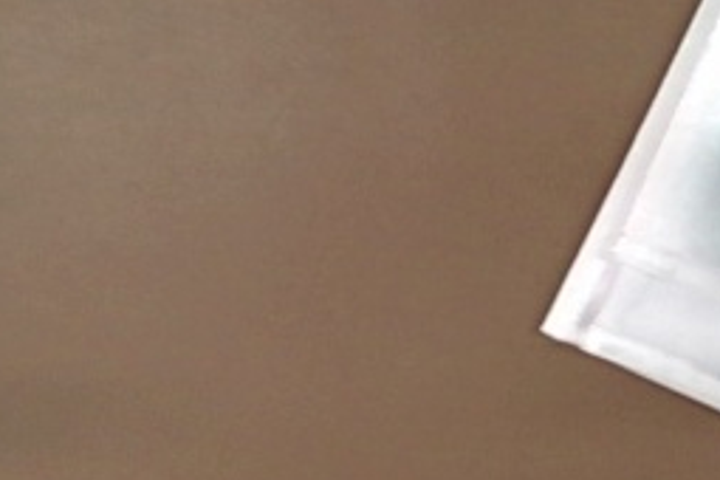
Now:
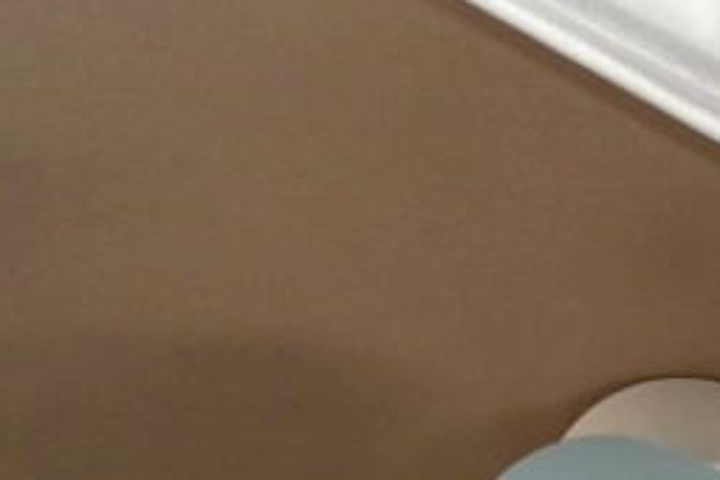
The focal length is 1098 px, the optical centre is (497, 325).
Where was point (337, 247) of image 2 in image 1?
out of view
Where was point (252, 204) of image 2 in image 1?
out of view
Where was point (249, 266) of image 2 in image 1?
out of view
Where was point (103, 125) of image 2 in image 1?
out of view
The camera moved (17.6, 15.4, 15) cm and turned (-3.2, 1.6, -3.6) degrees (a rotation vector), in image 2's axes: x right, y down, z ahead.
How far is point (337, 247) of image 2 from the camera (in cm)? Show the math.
Match in image 1: out of view, so can't triangulate
Depth by eye ≈ 33.3 cm
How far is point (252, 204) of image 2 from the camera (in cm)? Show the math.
Match in image 1: out of view, so can't triangulate
Depth by eye ≈ 33.0 cm
